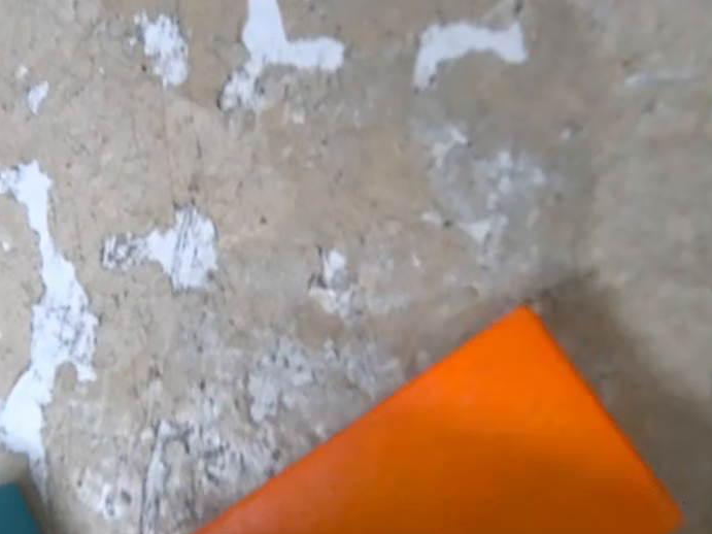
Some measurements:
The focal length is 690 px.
**Question:** Determine whether point column 3, row 102 or point column 601, row 269 is closer to the camera.
**Answer:** point column 601, row 269

**Question:** What is the depth value of point column 481, row 164? (in centimetres)
**Answer:** 10.8

**Question:** What depth would a depth sensor at the camera report for point column 358, row 330? (in centimetres)
**Answer:** 11.0

